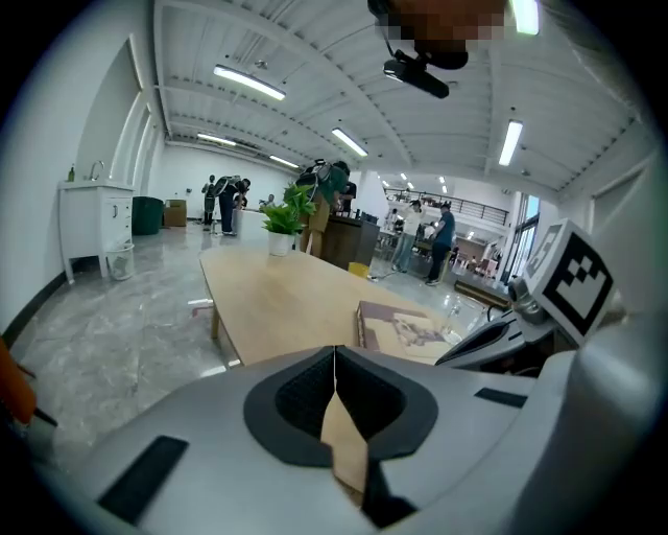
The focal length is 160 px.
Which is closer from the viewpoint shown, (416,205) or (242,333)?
(242,333)

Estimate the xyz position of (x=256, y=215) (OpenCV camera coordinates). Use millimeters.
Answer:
(-1571, -1103, 2948)

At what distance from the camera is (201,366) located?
1.522 ft

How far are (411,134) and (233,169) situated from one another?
536.5 cm

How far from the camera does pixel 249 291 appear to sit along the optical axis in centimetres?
31.9

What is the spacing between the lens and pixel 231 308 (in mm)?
245

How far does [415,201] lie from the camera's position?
2869 millimetres

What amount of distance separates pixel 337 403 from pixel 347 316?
7.33 inches

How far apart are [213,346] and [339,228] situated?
1712 millimetres

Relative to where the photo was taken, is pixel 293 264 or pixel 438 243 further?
pixel 438 243

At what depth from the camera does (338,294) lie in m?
0.411

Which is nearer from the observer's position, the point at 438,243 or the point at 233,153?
the point at 438,243

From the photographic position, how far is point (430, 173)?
130.94 inches

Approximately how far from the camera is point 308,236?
1964 millimetres

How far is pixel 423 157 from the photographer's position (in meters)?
3.099

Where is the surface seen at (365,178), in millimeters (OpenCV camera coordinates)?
(1023, -2830, 4411)

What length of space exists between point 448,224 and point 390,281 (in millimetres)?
1711
